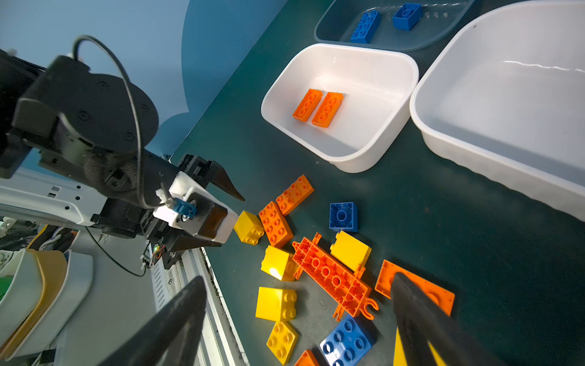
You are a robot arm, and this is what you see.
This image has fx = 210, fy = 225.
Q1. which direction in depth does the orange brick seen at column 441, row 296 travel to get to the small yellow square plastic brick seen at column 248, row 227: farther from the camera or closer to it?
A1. farther

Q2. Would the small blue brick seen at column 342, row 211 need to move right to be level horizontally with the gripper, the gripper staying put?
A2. no

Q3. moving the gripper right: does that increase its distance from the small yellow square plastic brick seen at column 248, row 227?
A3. yes

